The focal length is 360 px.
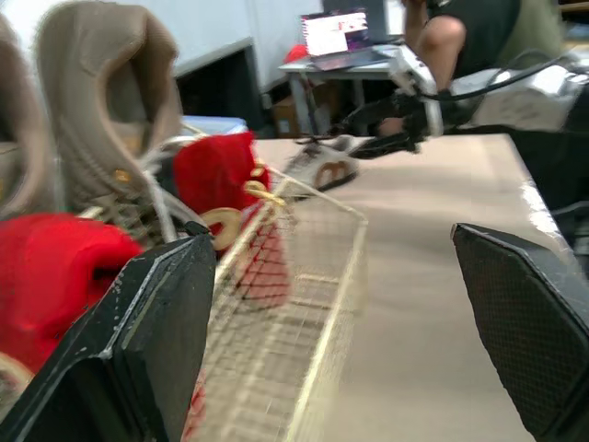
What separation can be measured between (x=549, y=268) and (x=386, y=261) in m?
0.345

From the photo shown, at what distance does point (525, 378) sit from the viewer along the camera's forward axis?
70 mm

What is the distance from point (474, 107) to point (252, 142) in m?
0.278

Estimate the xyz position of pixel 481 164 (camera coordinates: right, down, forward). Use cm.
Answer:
(29.1, -8.2, 56.7)

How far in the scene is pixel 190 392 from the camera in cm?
7.8

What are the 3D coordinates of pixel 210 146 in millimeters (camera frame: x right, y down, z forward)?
(-56, -46, 239)

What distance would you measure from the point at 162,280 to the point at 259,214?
0.188 metres

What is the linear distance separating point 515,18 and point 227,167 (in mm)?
924

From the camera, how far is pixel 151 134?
0.851 ft

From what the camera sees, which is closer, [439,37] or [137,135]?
[137,135]

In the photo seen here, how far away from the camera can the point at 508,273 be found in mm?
74

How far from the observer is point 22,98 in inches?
6.64

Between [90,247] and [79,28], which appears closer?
[90,247]

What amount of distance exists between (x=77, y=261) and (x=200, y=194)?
0.119m

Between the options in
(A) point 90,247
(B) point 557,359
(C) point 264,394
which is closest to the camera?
(B) point 557,359

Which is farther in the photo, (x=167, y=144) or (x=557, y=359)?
(x=167, y=144)

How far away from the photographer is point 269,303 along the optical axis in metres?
0.337

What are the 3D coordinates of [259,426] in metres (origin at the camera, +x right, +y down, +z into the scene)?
(-0.028, 0.158, 0.270)

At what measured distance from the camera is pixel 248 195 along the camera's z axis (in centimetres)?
25.8

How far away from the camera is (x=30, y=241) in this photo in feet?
0.421

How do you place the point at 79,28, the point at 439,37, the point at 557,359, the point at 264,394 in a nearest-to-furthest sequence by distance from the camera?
1. the point at 557,359
2. the point at 79,28
3. the point at 264,394
4. the point at 439,37

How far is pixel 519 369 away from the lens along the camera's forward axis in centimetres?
7.2

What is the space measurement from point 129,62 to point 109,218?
10.3 centimetres
